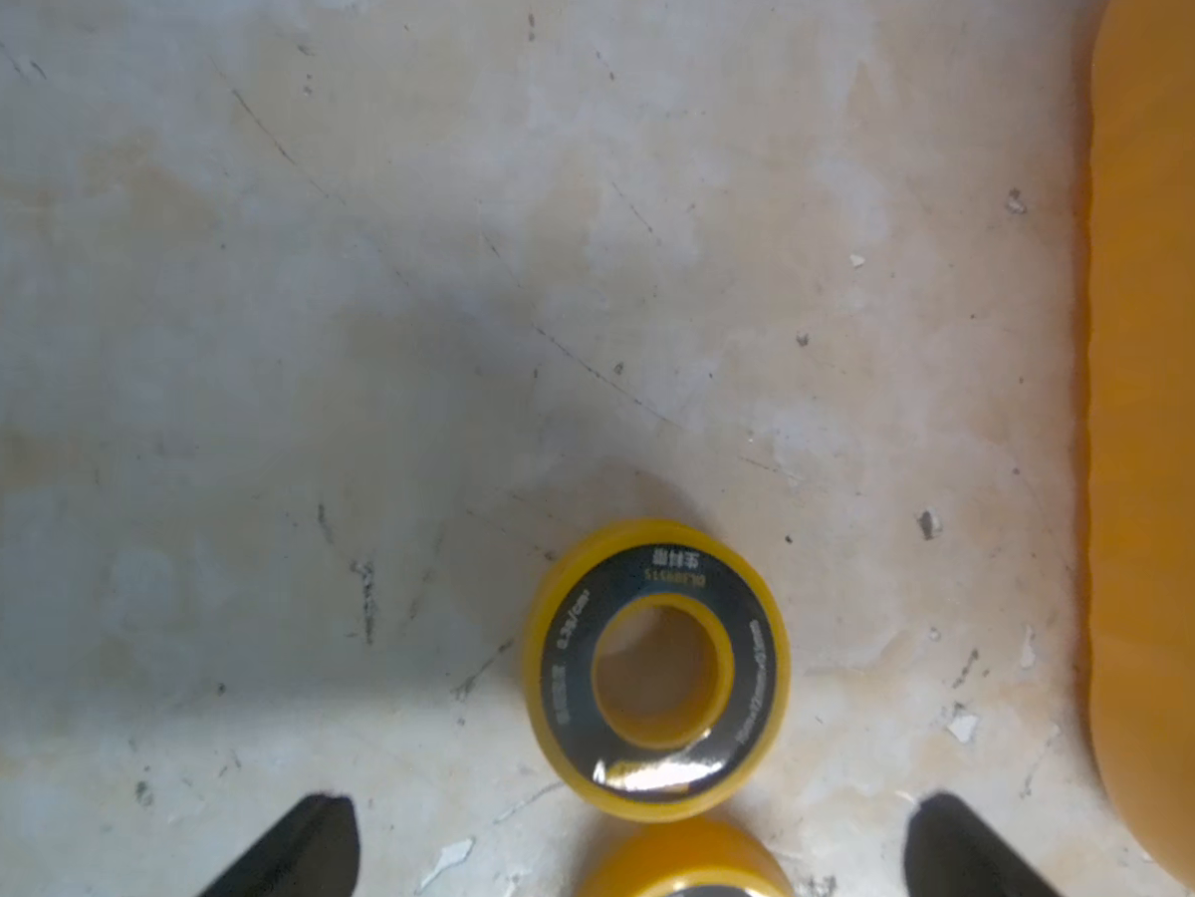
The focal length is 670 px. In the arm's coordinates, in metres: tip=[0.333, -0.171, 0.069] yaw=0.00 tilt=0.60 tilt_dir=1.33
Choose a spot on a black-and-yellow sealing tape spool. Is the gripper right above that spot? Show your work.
Black-and-yellow sealing tape spool: pixel (649, 766)
Going straight down, the gripper lands at: (615, 743)
Offset right in the picture ≈ 0.006 m
Offset up in the picture ≈ -0.005 m
Picture right, in the arm's axes = (cos(yaw), sin(yaw)) = (cos(0.00), sin(0.00)) = (1.000, 0.000)
Picture up, in the arm's axes = (-sin(yaw), cos(yaw)) = (0.000, 1.000)
Move = offset right * picture right + offset up * picture up = 0.006 * (1.000, 0.000) + (-0.005) * (0.000, 1.000) = (0.006, -0.005) m
Target = tip + move = (0.333, -0.171) + (0.006, -0.005) = (0.339, -0.176) m
Distance to move = sqrt(0.006^2 + (-0.005)^2) = 0.008 m
Lined up (within 0.02 m)? 0.008 < 0.02, so yes
